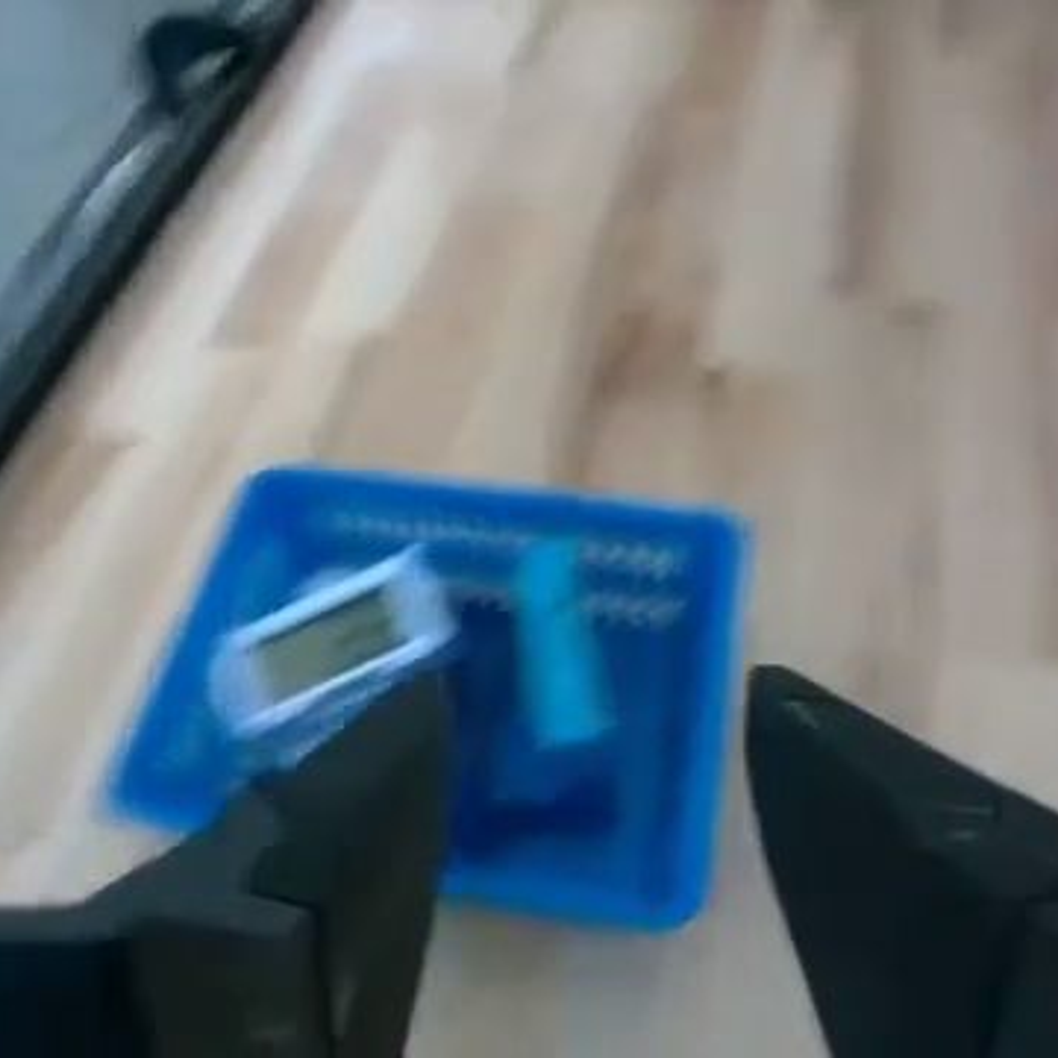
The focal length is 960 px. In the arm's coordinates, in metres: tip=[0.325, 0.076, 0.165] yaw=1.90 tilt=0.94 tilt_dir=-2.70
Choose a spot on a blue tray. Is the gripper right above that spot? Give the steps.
Blue tray: pixel (603, 862)
Where the gripper would land: (651, 931)
Error right in the image ≈ -0.014 m
Error up in the image ≈ 0.028 m
Image right, in the arm's axes = (cos(yaw), sin(yaw)) = (cos(1.90), sin(1.90)) = (-0.323, 0.946)
Image up, in the arm's axes = (-sin(yaw), cos(yaw)) = (-0.946, -0.323)
Move = error right × image right + error up × image up = -0.014 × (-0.323, 0.946) + 0.028 × (-0.946, -0.323) = (-0.022, -0.022) m
Target = tip + move = (0.325, 0.076) + (-0.022, -0.022) = (0.303, 0.054) m
Length of the move = √((-0.022)² + (-0.022)²) = 0.031 m
Lined up (within 0.02 m)? 0.031 ≥ 0.02, so no
